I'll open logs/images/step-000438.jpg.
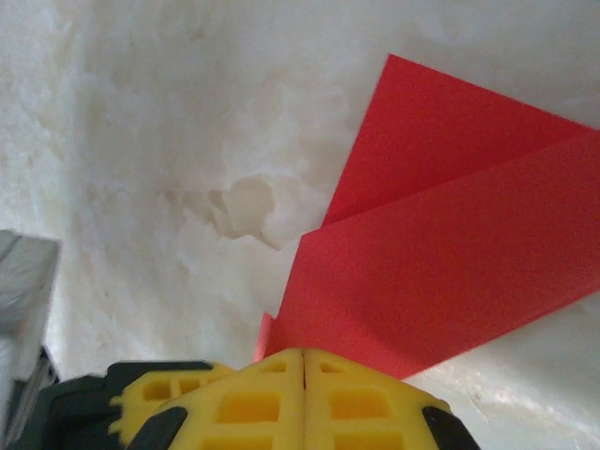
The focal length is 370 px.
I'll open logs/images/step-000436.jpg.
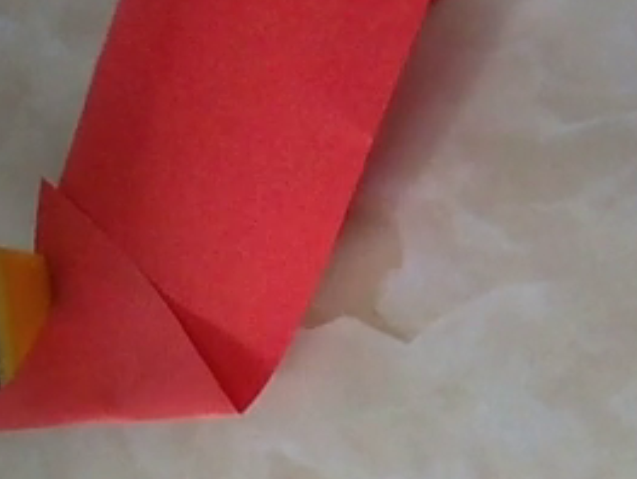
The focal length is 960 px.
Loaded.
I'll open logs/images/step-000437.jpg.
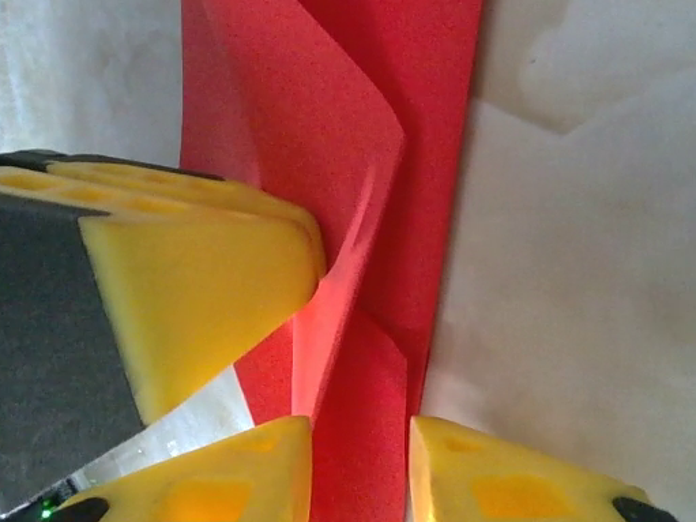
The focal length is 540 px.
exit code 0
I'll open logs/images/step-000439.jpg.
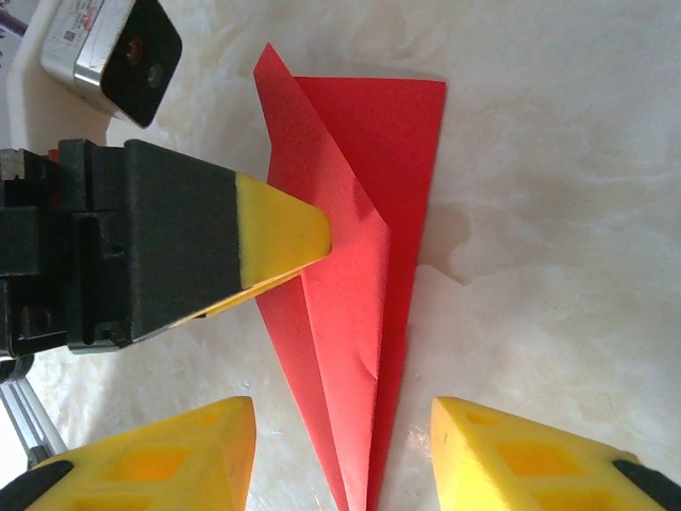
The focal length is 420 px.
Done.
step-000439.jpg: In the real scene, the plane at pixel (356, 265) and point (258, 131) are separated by 11.1 centimeters, point to point.
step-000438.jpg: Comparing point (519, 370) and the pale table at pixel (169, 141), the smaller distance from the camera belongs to point (519, 370).
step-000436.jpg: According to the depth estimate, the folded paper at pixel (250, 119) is 20.0 centimeters from the camera.
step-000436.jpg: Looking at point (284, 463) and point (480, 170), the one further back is point (284, 463).
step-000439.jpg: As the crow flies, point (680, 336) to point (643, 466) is 6.9 centimeters.
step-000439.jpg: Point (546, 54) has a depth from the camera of 13.7 centimeters.
